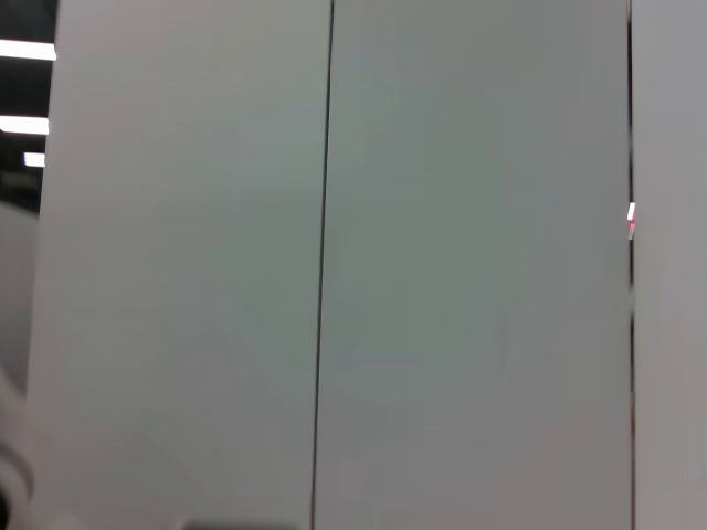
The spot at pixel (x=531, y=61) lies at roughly 34.1 inches from the camera.
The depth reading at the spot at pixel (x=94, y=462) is 32.2 inches.
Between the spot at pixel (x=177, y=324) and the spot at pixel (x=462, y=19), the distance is 21.1 inches.
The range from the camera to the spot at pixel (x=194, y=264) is 33.8 inches.
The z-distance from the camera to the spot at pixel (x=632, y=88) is 33.4 inches.
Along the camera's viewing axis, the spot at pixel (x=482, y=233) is 33.9 inches out.
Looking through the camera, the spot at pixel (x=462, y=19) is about 34.4 inches away.
